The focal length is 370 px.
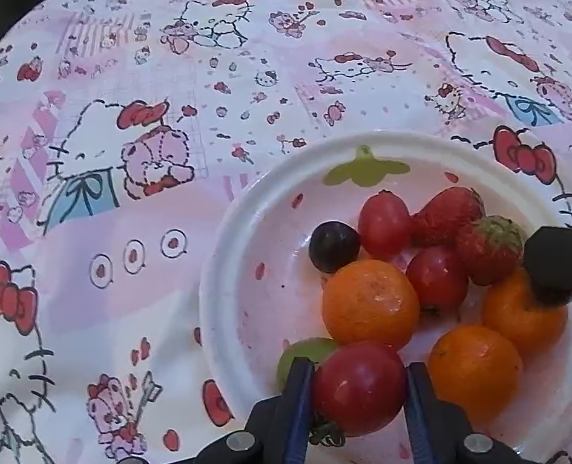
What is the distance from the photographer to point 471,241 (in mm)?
151

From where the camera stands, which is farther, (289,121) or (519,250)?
(289,121)

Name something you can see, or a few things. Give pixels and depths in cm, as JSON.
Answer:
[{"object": "red cherry tomato", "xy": [359, 387], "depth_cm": 9.6}]

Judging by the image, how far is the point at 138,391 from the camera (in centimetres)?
15.7

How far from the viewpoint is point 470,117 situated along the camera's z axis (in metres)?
0.214

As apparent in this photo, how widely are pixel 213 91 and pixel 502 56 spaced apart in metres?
0.253

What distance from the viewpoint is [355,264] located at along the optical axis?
0.515ft

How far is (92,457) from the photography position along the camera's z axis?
137mm

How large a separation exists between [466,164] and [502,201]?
1.20 inches

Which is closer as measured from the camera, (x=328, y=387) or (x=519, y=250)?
(x=328, y=387)

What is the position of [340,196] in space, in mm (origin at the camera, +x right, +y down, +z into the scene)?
(30, -20, 207)

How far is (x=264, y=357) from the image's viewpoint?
0.160 metres

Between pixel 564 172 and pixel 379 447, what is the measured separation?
8.00 inches

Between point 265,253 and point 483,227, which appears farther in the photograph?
point 265,253

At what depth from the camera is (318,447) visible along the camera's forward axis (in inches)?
5.09

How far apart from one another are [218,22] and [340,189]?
25.3 cm

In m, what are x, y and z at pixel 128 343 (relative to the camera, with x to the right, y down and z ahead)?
(-0.080, 0.052, 0.169)

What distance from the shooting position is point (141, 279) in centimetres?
18.0
